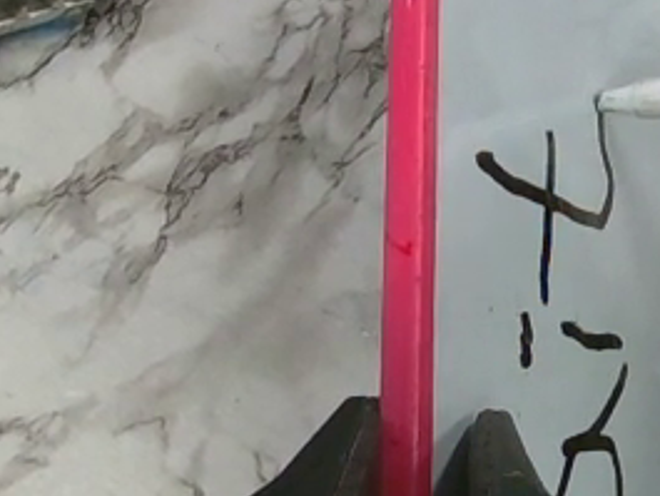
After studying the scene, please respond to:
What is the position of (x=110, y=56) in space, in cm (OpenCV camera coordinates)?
(-8.0, -7.1, 38.2)

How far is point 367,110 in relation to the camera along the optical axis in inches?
15.12

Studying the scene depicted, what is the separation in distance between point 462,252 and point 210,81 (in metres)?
0.253

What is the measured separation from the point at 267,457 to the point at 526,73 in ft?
0.710

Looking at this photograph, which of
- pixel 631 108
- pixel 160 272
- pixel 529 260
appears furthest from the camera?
pixel 160 272

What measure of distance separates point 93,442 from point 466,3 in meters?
0.244

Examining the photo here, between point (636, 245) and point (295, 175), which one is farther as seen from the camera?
point (295, 175)

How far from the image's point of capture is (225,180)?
374 millimetres

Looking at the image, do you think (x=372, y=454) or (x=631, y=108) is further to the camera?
(x=631, y=108)

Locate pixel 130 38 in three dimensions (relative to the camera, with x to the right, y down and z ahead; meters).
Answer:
(-0.073, -0.078, 0.384)

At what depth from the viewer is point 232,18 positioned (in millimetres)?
389

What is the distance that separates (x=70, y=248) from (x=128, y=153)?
4.1cm

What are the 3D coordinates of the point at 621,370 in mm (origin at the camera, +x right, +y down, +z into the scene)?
(60, 25, 195)

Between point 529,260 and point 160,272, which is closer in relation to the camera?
point 529,260

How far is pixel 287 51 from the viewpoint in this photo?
38.7 centimetres

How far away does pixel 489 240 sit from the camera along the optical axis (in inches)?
6.06

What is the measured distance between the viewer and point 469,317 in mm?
146

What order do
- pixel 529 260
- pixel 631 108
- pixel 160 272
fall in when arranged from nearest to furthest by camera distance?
pixel 529 260 < pixel 631 108 < pixel 160 272

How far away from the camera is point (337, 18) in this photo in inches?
15.44

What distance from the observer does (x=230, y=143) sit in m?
0.377

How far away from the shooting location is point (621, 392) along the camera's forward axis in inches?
7.63

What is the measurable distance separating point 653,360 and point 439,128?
0.098m

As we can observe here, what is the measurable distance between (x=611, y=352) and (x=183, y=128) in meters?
0.225
